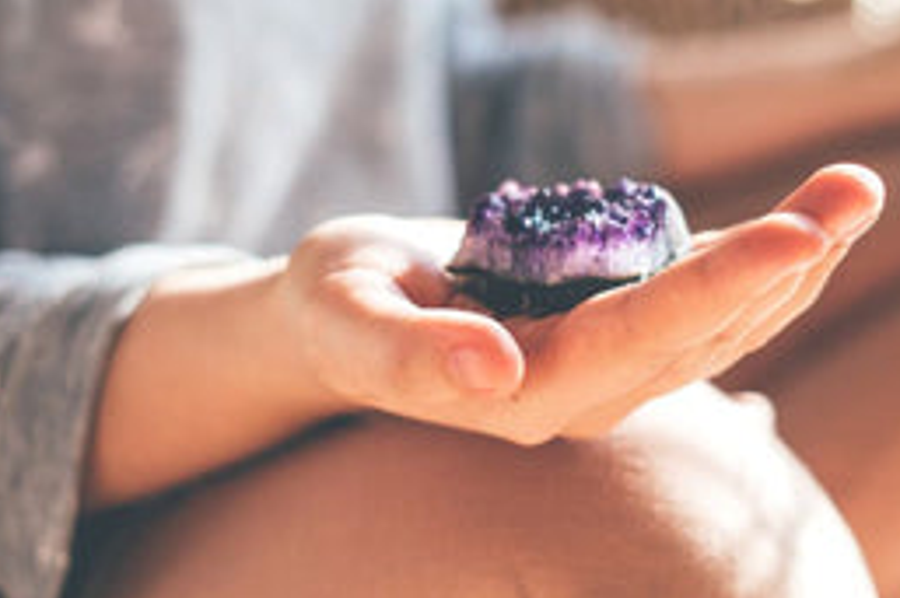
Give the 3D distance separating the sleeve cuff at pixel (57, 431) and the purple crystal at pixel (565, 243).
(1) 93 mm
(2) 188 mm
2
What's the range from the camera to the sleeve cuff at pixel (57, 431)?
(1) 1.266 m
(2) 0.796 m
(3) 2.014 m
2
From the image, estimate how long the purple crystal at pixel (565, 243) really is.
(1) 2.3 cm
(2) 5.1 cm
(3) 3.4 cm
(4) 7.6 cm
4
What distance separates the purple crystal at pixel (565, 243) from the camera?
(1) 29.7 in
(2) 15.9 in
1
